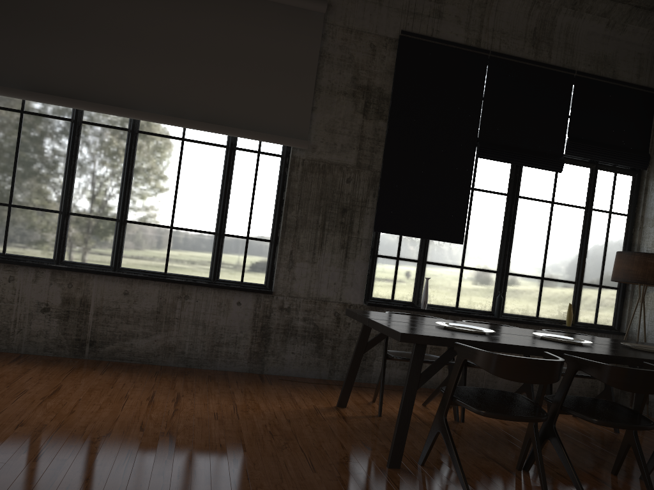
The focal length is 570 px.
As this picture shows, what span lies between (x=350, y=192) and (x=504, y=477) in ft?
12.5

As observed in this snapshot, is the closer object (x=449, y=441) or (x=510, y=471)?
(x=449, y=441)

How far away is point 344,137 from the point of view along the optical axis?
6.90 meters

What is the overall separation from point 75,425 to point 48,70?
13.1 feet

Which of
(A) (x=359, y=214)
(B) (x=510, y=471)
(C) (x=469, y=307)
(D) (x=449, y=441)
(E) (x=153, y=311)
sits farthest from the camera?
(C) (x=469, y=307)

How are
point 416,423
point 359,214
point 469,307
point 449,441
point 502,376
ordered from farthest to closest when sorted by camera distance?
1. point 469,307
2. point 359,214
3. point 416,423
4. point 449,441
5. point 502,376

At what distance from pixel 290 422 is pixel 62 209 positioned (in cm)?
357

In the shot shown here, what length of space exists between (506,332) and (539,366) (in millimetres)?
1661

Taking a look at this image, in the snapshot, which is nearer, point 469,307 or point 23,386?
point 23,386

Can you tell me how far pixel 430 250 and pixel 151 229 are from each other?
11.3 feet

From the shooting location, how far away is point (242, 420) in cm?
485

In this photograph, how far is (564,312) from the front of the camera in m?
7.76

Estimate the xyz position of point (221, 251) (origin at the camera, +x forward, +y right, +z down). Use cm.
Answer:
(672, -125, -14)

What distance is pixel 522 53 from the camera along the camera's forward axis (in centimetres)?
738

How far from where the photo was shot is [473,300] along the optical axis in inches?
294

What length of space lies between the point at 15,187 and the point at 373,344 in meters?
4.26

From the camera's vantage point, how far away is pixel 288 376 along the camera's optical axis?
22.5 feet

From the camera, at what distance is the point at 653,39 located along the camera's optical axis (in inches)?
305

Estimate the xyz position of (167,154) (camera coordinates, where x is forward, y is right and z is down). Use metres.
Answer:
(6.56, -1.85, -1.26)

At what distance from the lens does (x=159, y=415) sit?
15.3 ft

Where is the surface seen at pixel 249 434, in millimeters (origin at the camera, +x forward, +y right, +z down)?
(4495, -616, 1364)

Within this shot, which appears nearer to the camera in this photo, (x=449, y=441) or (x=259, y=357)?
(x=449, y=441)

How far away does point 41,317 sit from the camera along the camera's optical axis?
20.4 feet
